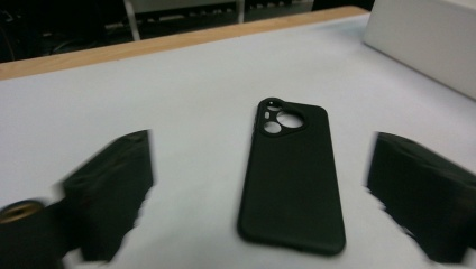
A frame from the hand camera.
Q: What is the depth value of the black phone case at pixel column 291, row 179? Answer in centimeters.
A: 20.6 cm
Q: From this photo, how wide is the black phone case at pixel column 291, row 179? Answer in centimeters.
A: 7.7 cm
